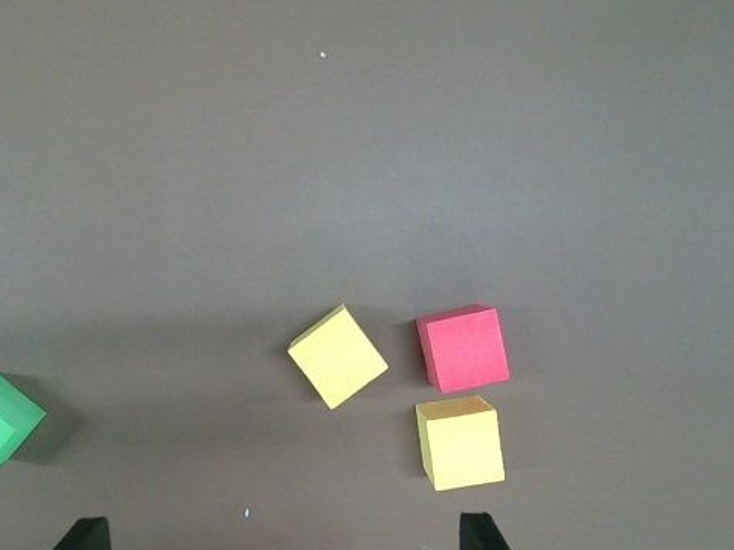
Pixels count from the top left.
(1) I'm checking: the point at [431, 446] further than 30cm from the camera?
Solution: yep
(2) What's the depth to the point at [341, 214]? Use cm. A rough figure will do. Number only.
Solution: 55
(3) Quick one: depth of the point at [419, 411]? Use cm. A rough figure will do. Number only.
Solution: 53
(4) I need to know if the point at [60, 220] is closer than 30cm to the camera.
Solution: nope
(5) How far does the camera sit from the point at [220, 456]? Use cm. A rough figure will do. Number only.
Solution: 54
